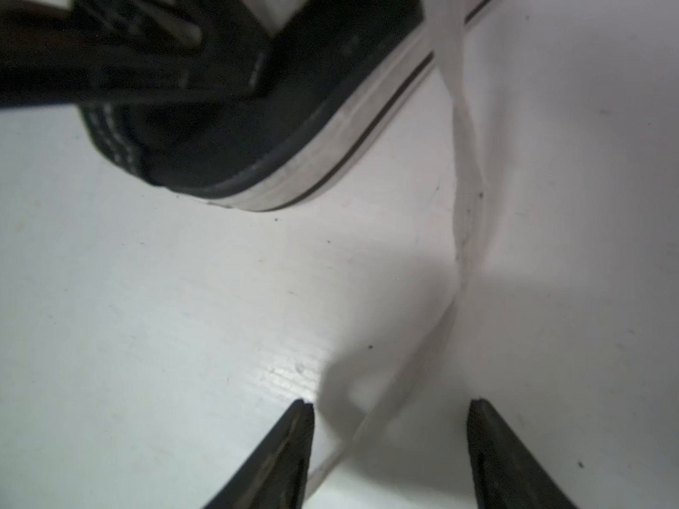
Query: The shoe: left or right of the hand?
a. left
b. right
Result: a
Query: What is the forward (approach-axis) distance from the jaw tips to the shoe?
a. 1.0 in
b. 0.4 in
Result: a
